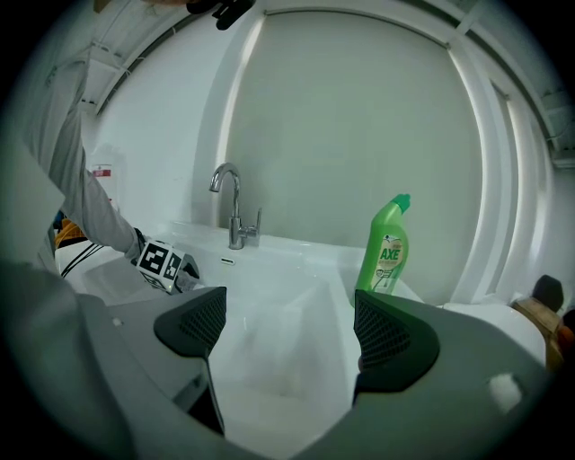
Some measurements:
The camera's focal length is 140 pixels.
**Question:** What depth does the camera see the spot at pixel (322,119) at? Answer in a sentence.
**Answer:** The spot at pixel (322,119) sits about 49.9 centimetres away.

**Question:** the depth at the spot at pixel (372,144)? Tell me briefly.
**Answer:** 48.1 centimetres, roughly.

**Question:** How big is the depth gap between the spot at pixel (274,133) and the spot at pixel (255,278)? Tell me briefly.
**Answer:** Around 17.2 centimetres deeper.

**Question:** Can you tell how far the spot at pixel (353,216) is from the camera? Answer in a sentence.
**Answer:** I'd say 54.9 centimetres.

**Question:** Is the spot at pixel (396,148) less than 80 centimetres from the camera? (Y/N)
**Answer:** Y.

